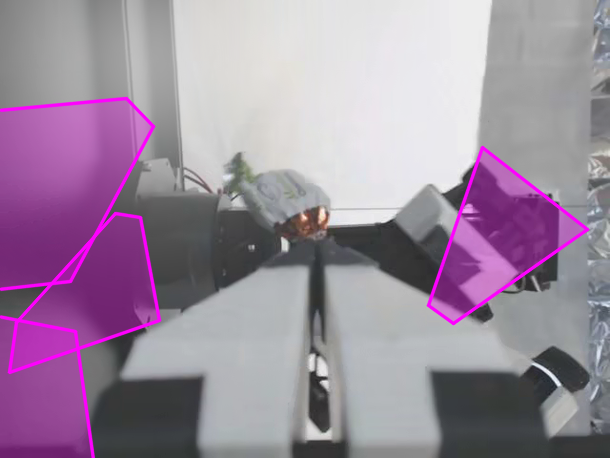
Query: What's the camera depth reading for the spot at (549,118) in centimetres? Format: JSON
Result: {"answer_cm": 111.1}
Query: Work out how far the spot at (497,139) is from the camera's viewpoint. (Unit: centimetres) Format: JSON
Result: {"answer_cm": 109.8}
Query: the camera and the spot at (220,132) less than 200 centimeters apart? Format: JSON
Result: {"answer": true}
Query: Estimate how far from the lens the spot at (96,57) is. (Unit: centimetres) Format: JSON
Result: {"answer_cm": 57.1}
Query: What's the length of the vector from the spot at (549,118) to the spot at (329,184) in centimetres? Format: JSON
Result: {"answer_cm": 42.4}
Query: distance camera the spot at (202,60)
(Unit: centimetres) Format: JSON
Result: {"answer_cm": 96.0}
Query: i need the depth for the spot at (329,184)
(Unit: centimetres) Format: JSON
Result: {"answer_cm": 107.0}
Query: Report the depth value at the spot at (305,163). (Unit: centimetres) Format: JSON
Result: {"answer_cm": 105.1}
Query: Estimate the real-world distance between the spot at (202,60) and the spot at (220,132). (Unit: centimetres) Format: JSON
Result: {"answer_cm": 11.9}
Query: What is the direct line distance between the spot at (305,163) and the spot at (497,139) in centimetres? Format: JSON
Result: {"answer_cm": 35.1}
